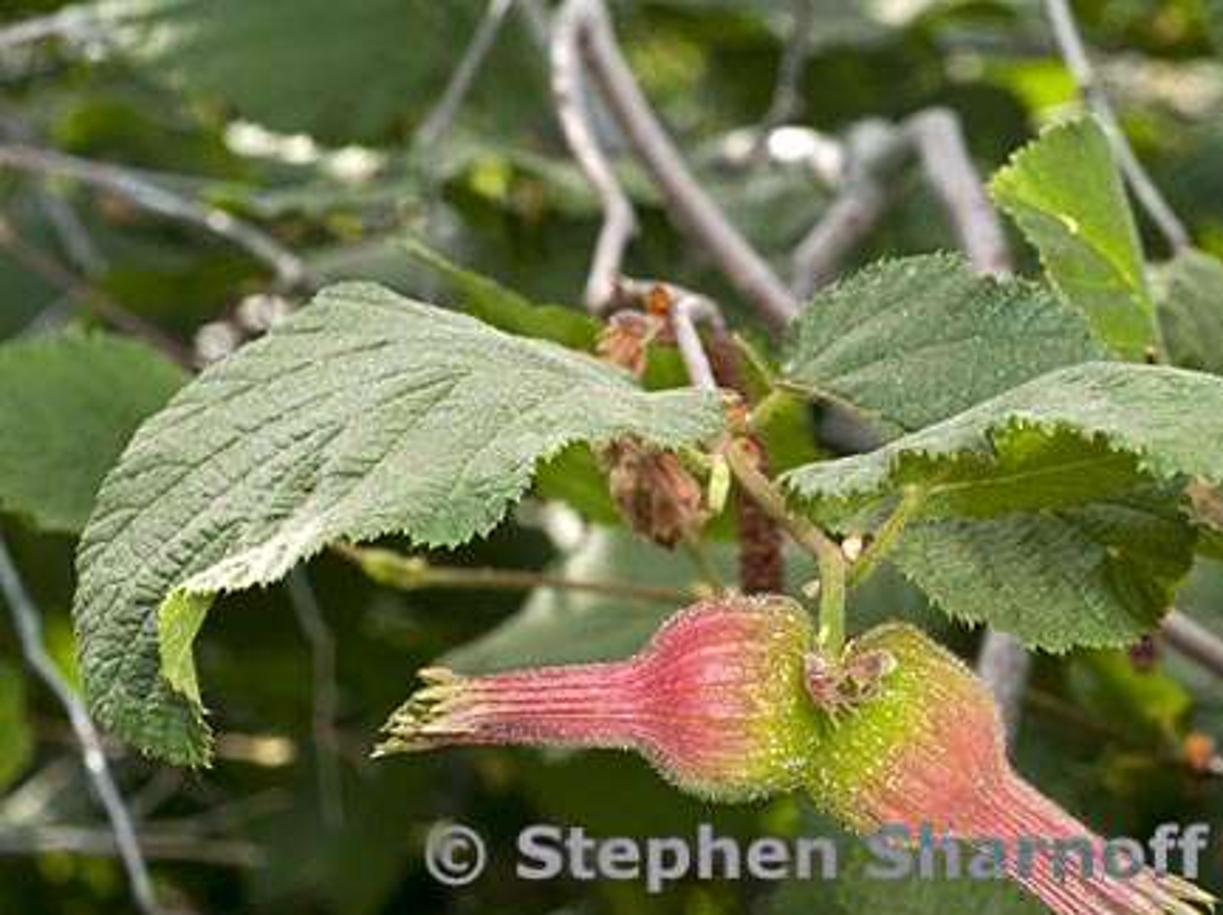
The actual length of the green stem at <806, 540> is close to 2.1 centimeters.
The longest visible dimension of the pink beaked hazelnut husk at <648, 704> is 3.8 centimeters.
Seen from the camera, the pink beaked hazelnut husk at <648, 704> lies at a depth of 37.2 centimeters.
The green stem at <806, 540> appears at a camera distance of 38.7 centimeters.
The camera sees the green leaf at <1176, 444> at a depth of 35.5 centimeters.
